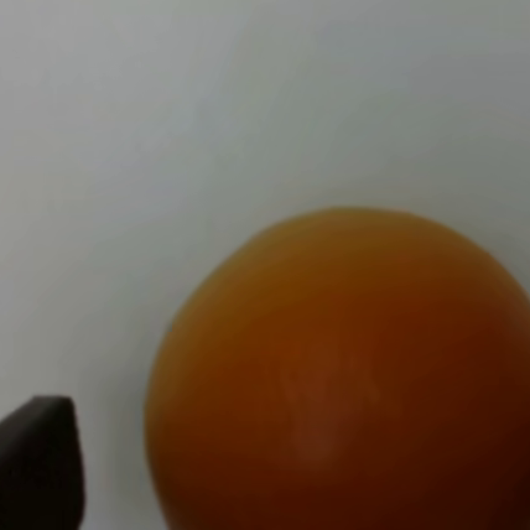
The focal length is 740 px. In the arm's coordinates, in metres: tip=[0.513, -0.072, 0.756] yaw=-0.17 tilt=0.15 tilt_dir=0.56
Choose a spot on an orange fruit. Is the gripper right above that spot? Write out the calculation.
Orange fruit: pixel (349, 357)
Where the gripper would land: (358, 429)
Offset right in the picture ~ -0.004 m
Offset up in the picture ~ 0.022 m
Picture right, in the arm's axes = (cos(yaw), sin(yaw)) = (cos(-0.17), sin(-0.17)) = (0.986, -0.169)
Picture up, in the arm's axes = (-sin(yaw), cos(yaw)) = (0.169, 0.986)
Move = offset right * picture right + offset up * picture up = -0.004 * (0.986, -0.169) + 0.022 * (0.169, 0.986) = (0.000, 0.022) m
Target = tip + move = (0.513, -0.072) + (0.000, 0.022) = (0.513, -0.050) m
Distance to move = sqrt(0.000**2 + 0.022**2) = 0.022 m
Lined up (within 0.02 m)? 0.022 >= 0.02, so no
